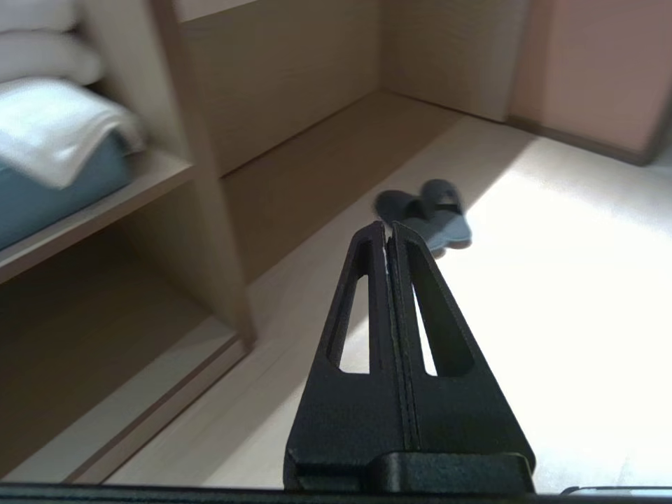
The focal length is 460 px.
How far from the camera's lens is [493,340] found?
2.951 ft

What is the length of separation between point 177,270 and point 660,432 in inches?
35.49

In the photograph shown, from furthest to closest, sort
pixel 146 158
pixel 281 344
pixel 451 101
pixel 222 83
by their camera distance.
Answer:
1. pixel 451 101
2. pixel 222 83
3. pixel 281 344
4. pixel 146 158

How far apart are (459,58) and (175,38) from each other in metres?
1.237

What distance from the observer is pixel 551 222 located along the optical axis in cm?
116.5

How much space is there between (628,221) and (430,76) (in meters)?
0.836

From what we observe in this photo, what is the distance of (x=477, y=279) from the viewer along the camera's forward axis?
1.027 m

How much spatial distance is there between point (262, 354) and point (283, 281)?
20.1 cm

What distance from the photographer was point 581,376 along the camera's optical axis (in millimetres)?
824

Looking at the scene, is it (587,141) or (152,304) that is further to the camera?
(587,141)

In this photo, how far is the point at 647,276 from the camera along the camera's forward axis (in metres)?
1.012

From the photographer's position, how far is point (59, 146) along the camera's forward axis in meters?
0.486

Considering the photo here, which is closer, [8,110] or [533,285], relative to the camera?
[8,110]

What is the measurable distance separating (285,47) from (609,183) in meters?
1.023

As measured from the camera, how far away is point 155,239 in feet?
2.852

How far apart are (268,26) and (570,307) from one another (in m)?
1.062

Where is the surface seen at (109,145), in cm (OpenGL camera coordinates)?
(-26.6, 12.6, -53.9)

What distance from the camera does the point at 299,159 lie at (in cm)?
142.2

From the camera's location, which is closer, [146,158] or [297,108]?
[146,158]

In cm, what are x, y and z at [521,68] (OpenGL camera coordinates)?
(58.9, 58.5, -143.1)

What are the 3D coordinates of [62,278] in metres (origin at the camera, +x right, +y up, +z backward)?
(-0.586, -0.058, -0.979)

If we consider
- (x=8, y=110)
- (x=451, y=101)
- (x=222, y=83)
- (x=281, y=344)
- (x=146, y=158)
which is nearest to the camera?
(x=8, y=110)

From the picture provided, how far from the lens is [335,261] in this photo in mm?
1079
